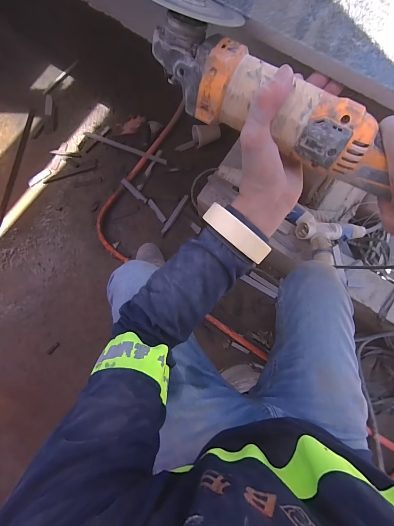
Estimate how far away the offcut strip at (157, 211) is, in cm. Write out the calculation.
Edges: (148, 199), (165, 222)
Physical span: about 10.6 cm
Span in pixels = sqrt((165 - 148)^2 + (222 - 199)^2) = 29 px
Focal length: about 270 px
Depth = focal length * physical span / span in pixels = 270 * 10.6 / 29 = 98.7 cm
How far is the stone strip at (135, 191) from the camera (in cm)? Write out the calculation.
Edges: (121, 179), (147, 202)
Physical span: about 12.9 cm
Span in pixels = sqrt((147 - 121)^2 + (202 - 179)^2) = 35 px
Depth = focal length * physical span / span in pixels = 270 * 12.9 / 35 = 99.5 cm
